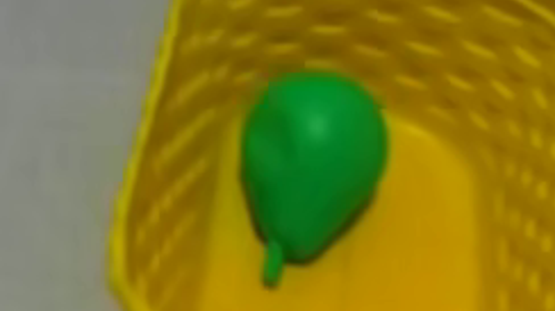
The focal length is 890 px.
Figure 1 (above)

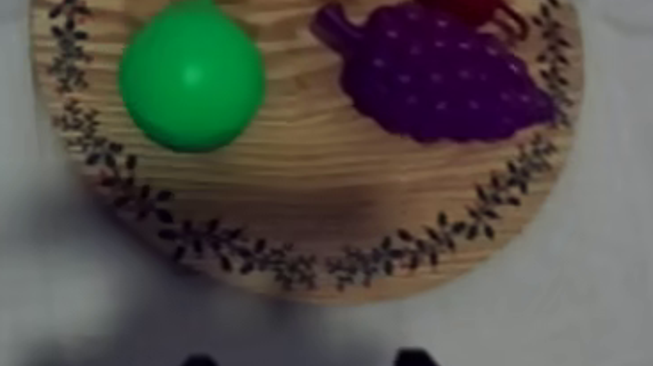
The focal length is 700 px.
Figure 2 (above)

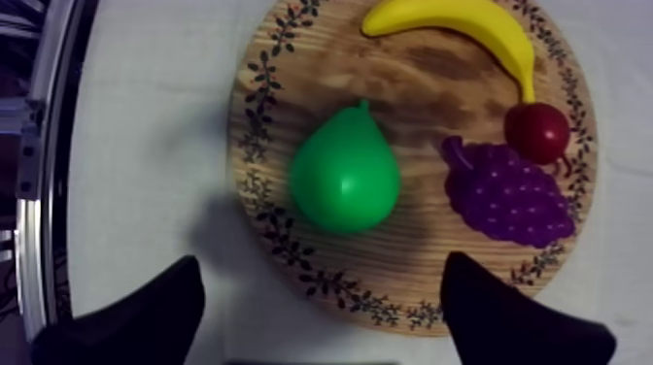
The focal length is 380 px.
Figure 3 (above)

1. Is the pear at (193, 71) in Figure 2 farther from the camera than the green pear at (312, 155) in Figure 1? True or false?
False
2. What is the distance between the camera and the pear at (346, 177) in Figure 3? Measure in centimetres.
19.8 centimeters
